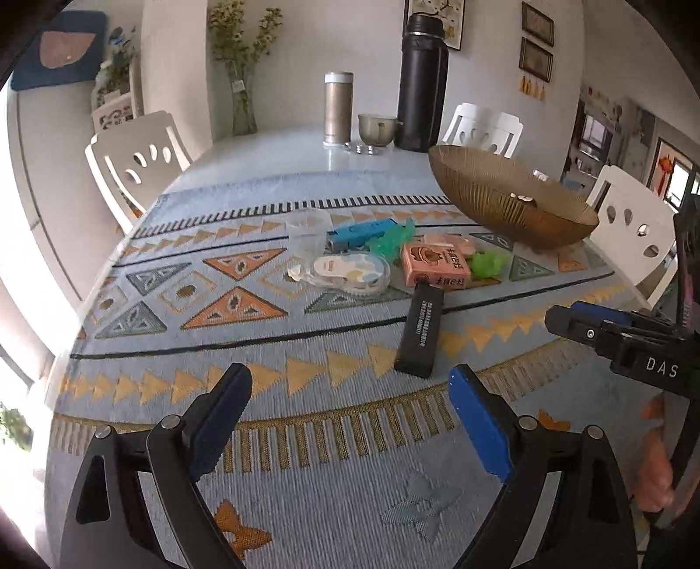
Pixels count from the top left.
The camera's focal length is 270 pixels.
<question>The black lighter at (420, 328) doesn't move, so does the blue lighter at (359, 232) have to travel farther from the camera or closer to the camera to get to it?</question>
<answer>closer</answer>
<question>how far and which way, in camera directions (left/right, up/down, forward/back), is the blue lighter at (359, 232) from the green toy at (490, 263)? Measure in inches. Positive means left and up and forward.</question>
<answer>(4.8, 1.2, 1.3)</answer>
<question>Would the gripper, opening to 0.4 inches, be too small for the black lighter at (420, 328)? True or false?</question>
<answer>true</answer>
